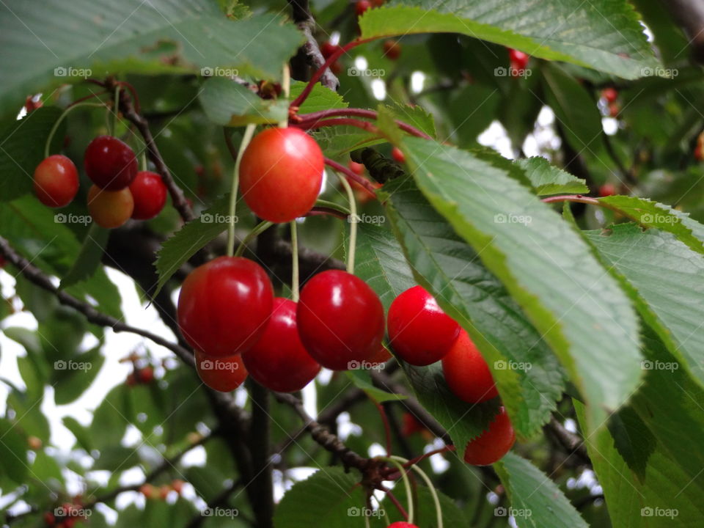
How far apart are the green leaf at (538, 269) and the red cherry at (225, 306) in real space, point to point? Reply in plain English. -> They're about 7.0 cm apart.
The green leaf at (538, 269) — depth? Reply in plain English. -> 17.9 cm or so.
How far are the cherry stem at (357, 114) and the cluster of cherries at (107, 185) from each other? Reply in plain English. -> Roughly 18.0 cm in a straight line.
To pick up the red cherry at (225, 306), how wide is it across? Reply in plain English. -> Around 2.3 cm across.
